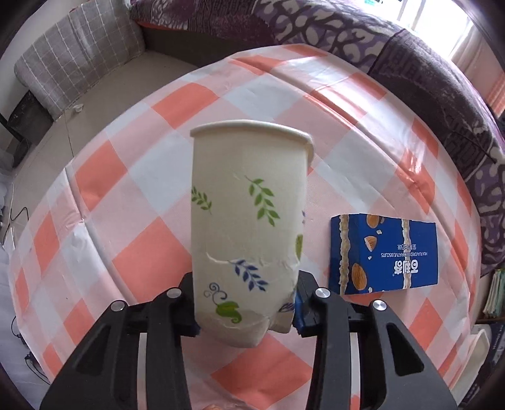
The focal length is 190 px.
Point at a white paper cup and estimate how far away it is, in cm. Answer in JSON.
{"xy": [249, 167], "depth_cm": 6.1}
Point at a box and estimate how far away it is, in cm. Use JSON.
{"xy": [376, 254], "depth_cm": 11.0}
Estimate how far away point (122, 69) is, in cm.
66.3
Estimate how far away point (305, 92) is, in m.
0.169
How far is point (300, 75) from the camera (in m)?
0.183
